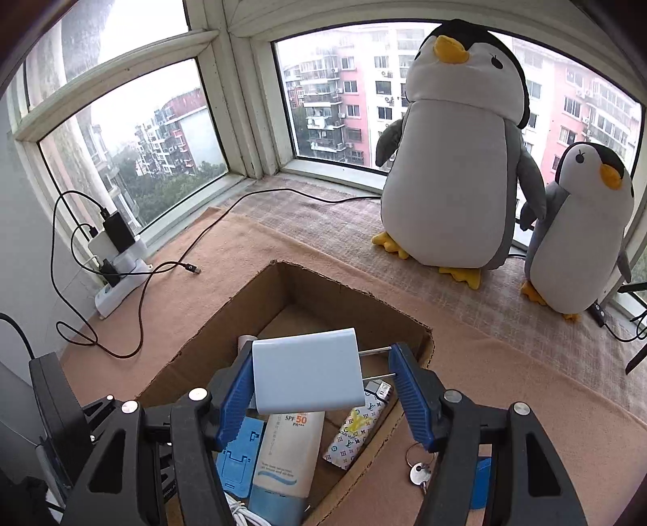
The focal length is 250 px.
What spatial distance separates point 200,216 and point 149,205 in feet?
0.400

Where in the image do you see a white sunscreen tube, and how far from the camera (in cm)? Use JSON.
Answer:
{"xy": [289, 449], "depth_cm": 15.1}

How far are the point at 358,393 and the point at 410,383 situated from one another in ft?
0.070

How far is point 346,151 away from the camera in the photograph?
439 millimetres

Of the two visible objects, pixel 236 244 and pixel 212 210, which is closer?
pixel 236 244

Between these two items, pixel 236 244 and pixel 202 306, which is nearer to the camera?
pixel 202 306

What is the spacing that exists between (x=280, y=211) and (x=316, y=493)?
0.411 m

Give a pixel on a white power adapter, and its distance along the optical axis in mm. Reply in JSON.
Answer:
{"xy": [305, 370], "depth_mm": 98}

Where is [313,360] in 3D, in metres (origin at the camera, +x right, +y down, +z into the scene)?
(-0.005, 0.033, 0.100)

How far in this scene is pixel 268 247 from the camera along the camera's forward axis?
35.4 cm

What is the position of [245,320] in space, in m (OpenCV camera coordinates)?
(-0.078, 0.039, 0.236)

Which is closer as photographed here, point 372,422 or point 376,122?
point 372,422

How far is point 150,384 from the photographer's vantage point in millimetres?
164

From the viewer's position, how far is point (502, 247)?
0.765 feet

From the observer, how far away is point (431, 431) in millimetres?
61

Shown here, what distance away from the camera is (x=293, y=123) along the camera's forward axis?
46.1 centimetres

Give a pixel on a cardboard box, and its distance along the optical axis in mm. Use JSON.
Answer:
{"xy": [189, 356], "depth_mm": 194}

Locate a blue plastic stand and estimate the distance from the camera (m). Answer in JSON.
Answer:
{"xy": [239, 457], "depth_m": 0.165}

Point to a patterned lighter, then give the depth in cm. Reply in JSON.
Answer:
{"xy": [358, 429], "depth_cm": 17.0}

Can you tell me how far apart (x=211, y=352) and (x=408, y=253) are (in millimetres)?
252

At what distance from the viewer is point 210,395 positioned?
0.072 m

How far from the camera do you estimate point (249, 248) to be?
361 millimetres
